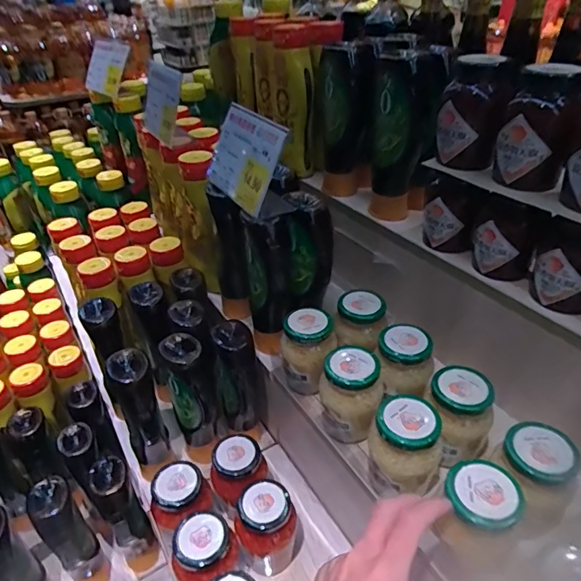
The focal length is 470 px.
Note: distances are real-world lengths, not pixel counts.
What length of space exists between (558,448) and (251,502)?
31.5 centimetres

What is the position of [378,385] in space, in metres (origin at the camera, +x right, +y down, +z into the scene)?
(0.095, 0.103, 0.504)

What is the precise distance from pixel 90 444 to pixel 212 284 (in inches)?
11.73

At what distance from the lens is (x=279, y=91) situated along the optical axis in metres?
0.714

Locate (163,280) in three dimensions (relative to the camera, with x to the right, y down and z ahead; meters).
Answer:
(-0.218, -0.017, 0.798)

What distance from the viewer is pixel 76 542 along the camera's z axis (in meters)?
0.636

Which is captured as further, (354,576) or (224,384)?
(224,384)

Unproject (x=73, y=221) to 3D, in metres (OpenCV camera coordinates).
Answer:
(-0.423, -0.134, 0.909)

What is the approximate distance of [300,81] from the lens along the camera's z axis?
27.16 inches

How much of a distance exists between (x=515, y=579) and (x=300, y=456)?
13.04 inches

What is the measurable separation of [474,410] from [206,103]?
84.4cm

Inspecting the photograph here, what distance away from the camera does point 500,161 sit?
0.451 m

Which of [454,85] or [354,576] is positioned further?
[454,85]

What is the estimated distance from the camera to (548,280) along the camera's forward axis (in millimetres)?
455

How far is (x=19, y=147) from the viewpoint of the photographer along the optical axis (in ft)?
4.093

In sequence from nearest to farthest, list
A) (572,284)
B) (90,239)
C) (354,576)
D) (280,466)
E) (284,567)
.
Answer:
(354,576) < (572,284) < (284,567) < (280,466) < (90,239)

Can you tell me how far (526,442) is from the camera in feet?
1.335

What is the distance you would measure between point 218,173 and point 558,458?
48.8 centimetres

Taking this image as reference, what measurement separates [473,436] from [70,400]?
61.1cm

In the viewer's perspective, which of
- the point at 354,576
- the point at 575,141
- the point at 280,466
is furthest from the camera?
the point at 280,466

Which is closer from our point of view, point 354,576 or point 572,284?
point 354,576

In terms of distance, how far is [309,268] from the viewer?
1.998 ft

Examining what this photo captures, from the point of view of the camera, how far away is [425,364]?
1.693 ft
